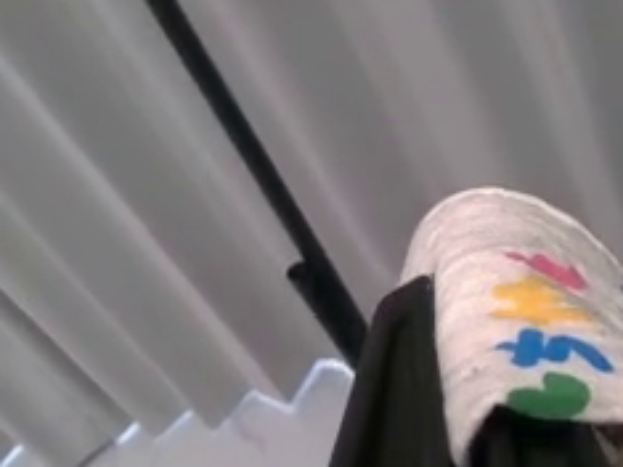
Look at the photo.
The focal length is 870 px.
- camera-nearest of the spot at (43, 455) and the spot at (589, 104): the spot at (589, 104)
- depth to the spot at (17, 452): 2.16 m
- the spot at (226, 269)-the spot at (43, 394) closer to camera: the spot at (226, 269)
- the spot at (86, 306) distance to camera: 1.78 m
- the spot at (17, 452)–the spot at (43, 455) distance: 0.17 m
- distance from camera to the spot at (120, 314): 1.77 m
